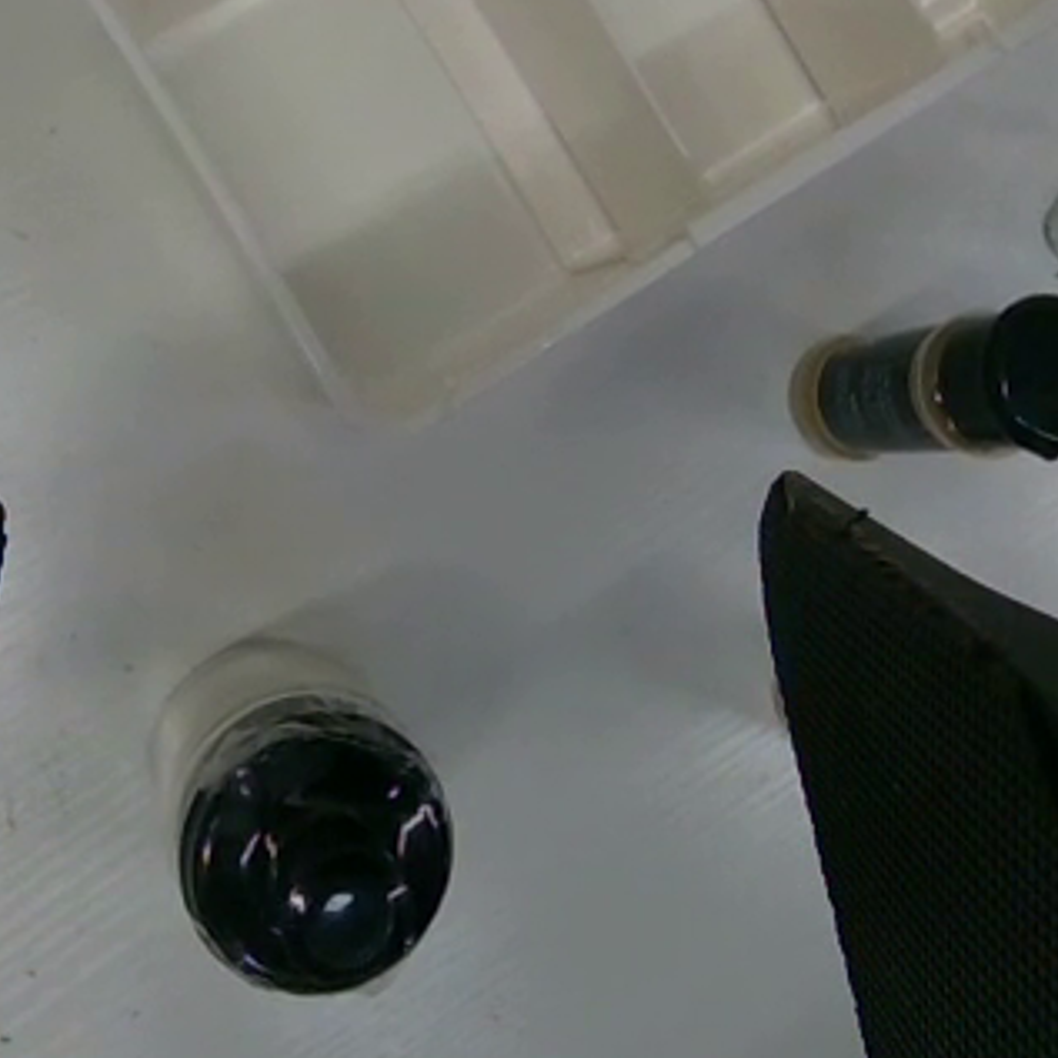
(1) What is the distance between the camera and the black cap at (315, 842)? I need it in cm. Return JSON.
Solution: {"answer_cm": 25.9}
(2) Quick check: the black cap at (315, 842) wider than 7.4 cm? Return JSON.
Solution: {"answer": false}
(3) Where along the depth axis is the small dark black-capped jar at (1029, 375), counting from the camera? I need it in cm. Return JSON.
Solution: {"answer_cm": 32.6}
